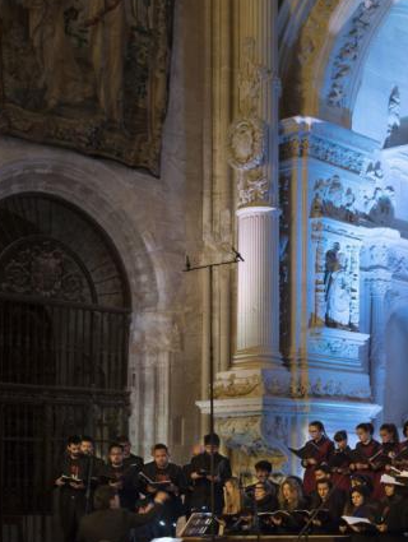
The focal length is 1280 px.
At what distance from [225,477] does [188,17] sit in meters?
6.98

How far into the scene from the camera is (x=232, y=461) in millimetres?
16927

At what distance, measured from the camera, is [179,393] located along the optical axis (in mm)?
17368

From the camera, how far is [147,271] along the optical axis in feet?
57.5

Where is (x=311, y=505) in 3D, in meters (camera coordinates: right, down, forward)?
(1.13, 2.46, 13.36)

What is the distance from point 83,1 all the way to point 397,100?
5915 millimetres

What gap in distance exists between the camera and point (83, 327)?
1709 cm

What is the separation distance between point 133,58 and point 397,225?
544 cm

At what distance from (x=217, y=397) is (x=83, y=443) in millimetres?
3271

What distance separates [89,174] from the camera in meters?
16.9

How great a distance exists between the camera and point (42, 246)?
55.2ft

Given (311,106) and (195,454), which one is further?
(311,106)

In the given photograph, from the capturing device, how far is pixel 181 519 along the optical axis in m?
15.2

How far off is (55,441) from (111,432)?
94cm

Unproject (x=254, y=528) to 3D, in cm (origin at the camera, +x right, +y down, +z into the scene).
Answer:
(49, 252, 1245)

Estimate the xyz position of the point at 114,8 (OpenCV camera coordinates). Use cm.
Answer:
(-121, -353, 1718)

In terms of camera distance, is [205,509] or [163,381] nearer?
[205,509]

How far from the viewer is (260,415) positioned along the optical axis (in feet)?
53.5

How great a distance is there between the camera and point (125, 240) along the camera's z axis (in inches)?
687

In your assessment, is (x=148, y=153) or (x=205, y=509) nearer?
(x=205, y=509)

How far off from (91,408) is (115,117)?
152 inches
